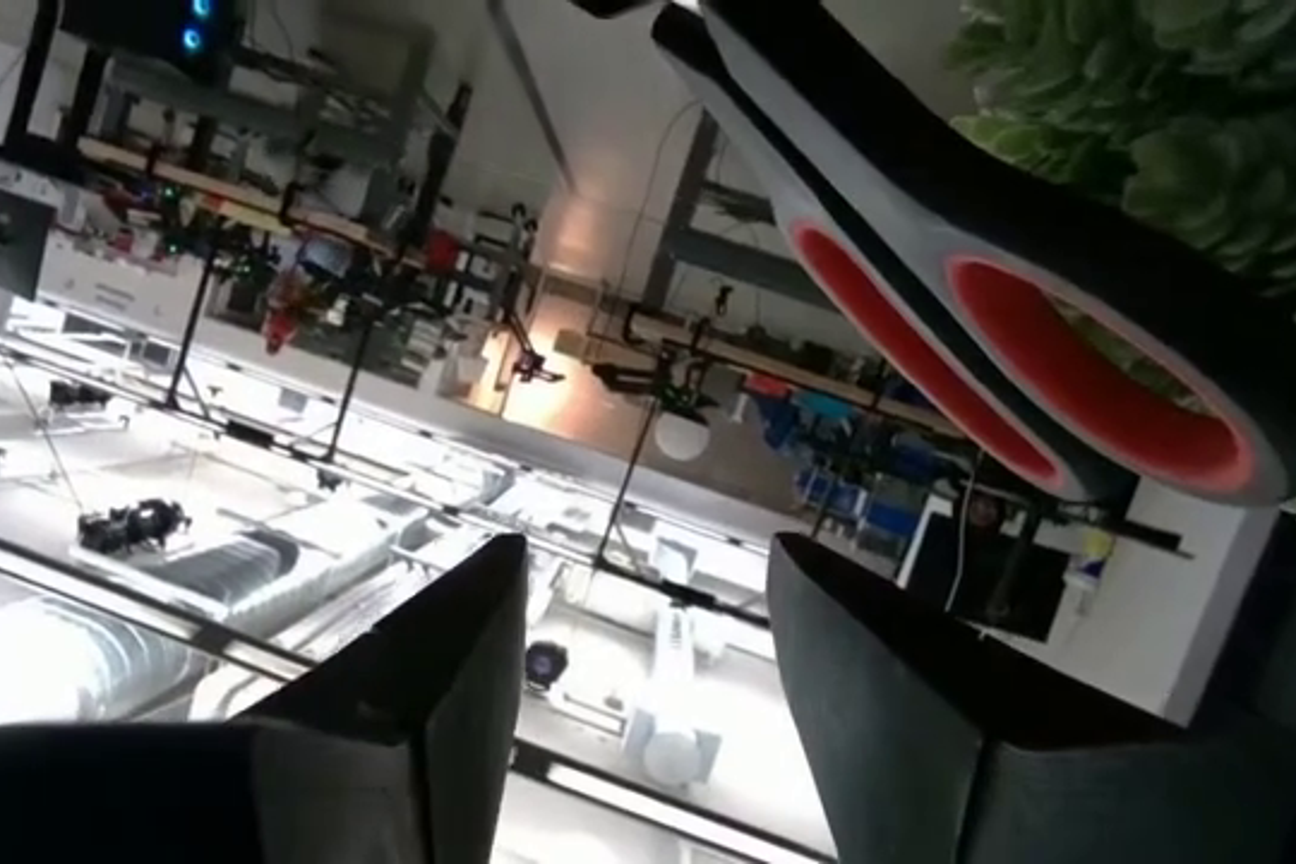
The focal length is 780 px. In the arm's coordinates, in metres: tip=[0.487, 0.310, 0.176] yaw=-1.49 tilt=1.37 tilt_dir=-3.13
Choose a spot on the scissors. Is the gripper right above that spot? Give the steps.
Scissors: pixel (1023, 337)
Spot straight below the gripper: (814, 175)
Offset right in the picture: about 0.032 m
Offset up in the picture: about 0.004 m
Picture right, in the arm's axes = (cos(yaw), sin(yaw)) = (cos(-1.49), sin(-1.49)) = (0.081, -0.997)
Picture up, in the arm's axes = (-sin(yaw), cos(yaw)) = (0.997, 0.081)
Move = offset right * picture right + offset up * picture up = 0.032 * (0.081, -0.997) + 0.004 * (0.997, 0.081) = (0.007, -0.032) m
Target = tip + move = (0.487, 0.310) + (0.007, -0.032) = (0.494, 0.278) m
Length of the move = sqrt(0.007^2 + (-0.032)^2) = 0.033 m
Lined up (within 0.02 m)? 0.033 >= 0.02, so no
